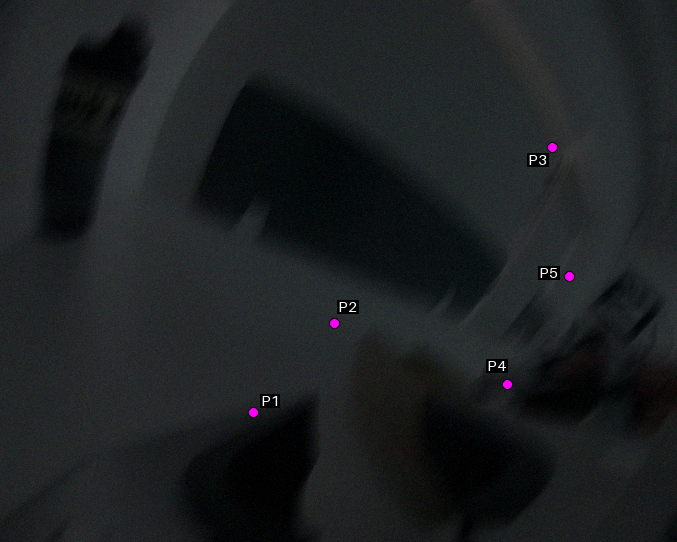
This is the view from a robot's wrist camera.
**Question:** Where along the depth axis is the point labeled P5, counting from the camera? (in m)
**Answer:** 1.128

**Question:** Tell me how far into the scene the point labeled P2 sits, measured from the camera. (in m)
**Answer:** 0.287

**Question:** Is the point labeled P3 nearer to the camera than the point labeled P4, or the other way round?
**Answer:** point labeled P4

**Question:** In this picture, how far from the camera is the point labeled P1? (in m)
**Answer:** 0.057

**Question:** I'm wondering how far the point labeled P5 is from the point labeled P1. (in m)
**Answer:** 2.033

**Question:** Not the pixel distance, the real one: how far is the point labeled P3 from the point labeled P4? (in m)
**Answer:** 1.226

